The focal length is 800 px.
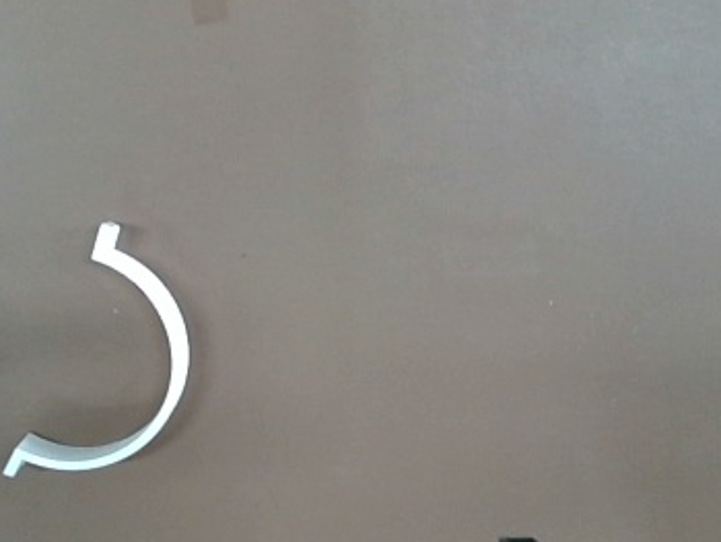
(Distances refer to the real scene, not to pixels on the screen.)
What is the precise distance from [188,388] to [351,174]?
19.2 cm

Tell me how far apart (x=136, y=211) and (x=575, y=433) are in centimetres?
35.1

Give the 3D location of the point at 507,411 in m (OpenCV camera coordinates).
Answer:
(0.105, 0.100, 0.582)

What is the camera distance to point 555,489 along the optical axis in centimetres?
59.2

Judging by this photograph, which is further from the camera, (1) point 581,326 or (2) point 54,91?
(1) point 581,326

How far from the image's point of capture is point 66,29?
0.531 meters

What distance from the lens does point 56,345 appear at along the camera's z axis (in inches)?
22.14

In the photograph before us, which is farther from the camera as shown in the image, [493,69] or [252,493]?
[252,493]

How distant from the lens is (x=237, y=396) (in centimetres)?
57.3

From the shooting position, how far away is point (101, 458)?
560mm

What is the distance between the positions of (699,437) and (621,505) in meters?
0.075

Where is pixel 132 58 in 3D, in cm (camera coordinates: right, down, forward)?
(-15.6, -14.5, 53.6)

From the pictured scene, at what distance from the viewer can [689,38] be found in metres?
0.549

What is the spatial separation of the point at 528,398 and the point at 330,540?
0.179m

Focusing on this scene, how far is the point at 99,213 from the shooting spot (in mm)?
550

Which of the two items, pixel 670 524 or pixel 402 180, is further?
pixel 670 524

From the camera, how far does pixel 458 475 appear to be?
0.588m

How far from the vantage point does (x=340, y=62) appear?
0.542 metres

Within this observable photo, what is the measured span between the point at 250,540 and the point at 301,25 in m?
0.372

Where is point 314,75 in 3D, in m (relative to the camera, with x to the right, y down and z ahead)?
(-0.032, -0.134, 0.543)

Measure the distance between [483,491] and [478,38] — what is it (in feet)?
1.057
